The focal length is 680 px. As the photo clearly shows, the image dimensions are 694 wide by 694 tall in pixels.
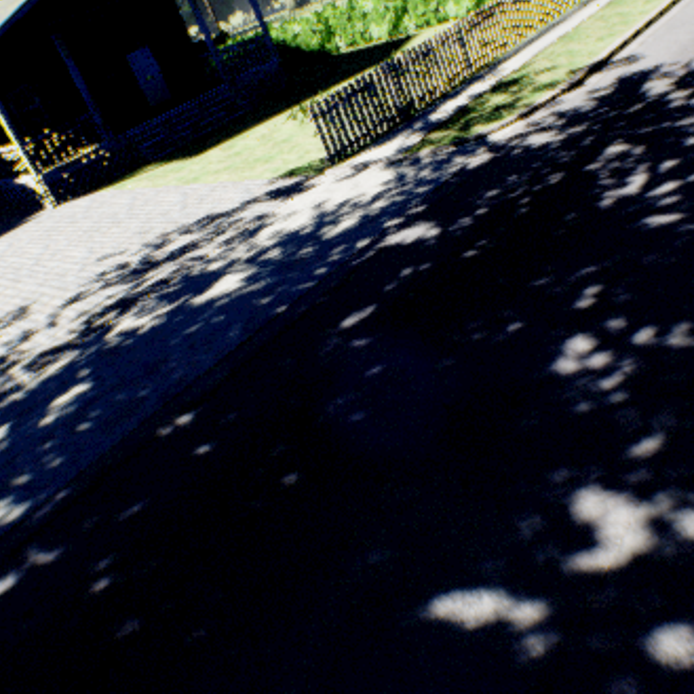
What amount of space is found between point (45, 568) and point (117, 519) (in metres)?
0.61

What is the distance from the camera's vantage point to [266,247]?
33.1 feet

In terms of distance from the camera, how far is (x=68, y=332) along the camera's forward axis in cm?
1033

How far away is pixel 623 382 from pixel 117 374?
573 cm

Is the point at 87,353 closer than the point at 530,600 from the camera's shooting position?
No

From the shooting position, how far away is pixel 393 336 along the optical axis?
21.9ft

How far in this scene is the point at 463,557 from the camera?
14.1ft

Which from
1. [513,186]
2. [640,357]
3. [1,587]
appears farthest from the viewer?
[513,186]

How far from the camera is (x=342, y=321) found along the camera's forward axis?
7.32 m

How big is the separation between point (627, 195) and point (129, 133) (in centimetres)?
1775

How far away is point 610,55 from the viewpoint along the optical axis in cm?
1220

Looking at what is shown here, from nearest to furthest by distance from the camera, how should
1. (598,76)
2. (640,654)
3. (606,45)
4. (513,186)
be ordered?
(640,654), (513,186), (598,76), (606,45)

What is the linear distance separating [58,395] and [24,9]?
14.9 metres

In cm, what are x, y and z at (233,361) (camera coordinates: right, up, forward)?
(-123, -11, 746)

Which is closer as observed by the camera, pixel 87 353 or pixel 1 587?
pixel 1 587

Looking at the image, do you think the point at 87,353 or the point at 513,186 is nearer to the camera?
the point at 513,186

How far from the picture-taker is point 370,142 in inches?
510

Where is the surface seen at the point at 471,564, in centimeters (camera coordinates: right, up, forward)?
(75, -125, 423)

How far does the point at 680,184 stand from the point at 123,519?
6410 mm

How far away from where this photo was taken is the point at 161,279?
10.8 m

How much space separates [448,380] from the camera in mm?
5773

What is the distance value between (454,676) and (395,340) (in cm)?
337

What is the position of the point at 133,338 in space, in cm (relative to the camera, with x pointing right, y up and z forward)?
(-279, 17, 902)
